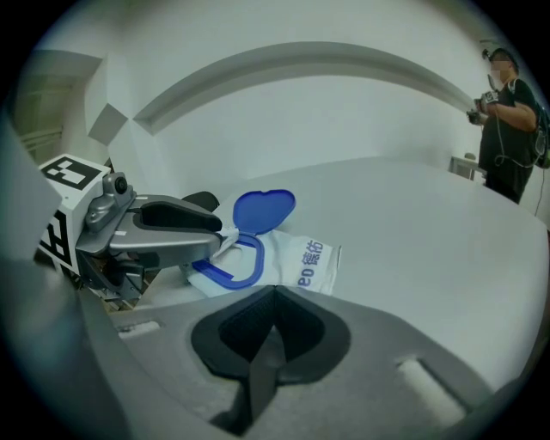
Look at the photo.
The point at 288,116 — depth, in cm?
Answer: About 64.3 cm from the camera.
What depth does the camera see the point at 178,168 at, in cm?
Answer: 77.3 cm or so.
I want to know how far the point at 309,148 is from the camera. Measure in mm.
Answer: Roughly 737 mm from the viewpoint.
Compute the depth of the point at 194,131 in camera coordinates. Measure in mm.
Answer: Somewhere near 657 mm.
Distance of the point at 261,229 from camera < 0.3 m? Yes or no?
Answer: yes
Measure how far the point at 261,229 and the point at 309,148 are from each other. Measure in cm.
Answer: My estimate is 77.2 cm.
